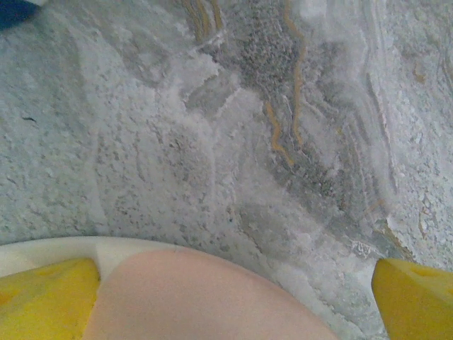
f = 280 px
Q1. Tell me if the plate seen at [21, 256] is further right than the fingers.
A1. No.

